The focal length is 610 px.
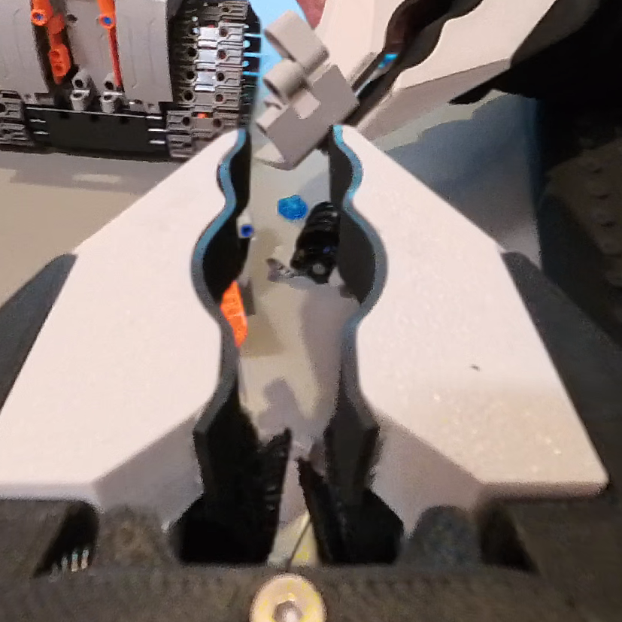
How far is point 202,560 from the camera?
0.213 m

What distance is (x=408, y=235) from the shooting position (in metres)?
0.098

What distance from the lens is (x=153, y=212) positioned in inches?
3.98

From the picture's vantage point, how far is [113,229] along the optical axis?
9.8 centimetres

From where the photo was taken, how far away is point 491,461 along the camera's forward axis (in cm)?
7.0

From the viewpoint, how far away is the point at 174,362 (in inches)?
3.08

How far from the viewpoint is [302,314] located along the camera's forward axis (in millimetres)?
278

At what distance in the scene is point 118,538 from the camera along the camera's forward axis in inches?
2.45
